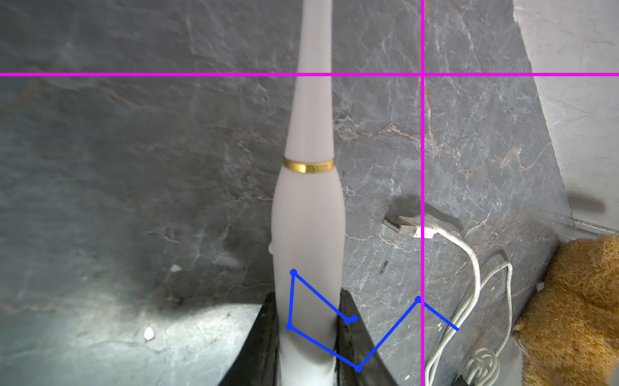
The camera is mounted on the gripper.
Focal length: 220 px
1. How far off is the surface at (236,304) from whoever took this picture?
9.0 centimetres
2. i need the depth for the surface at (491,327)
30.2 centimetres
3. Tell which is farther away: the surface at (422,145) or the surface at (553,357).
the surface at (553,357)
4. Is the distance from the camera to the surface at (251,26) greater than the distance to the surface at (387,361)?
no
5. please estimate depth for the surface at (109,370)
7.3 centimetres
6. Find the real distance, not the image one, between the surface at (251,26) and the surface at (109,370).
11.6 centimetres
